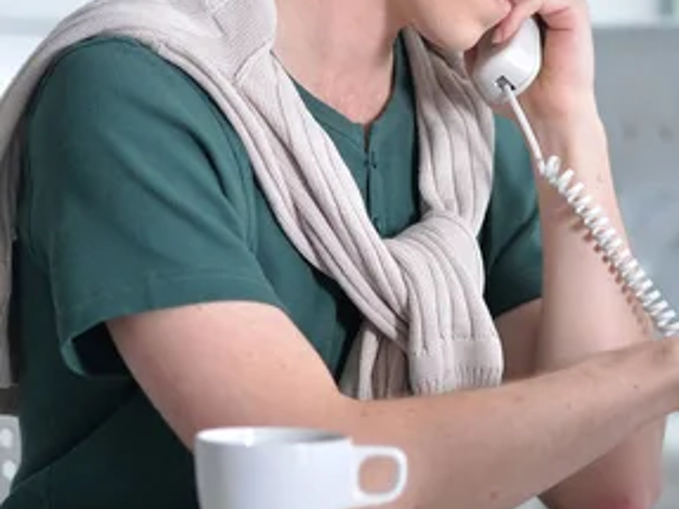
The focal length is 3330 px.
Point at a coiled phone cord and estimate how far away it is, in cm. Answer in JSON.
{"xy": [599, 230], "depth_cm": 218.2}
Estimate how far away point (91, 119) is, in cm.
189.8
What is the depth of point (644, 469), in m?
2.149
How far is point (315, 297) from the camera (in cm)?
203.6
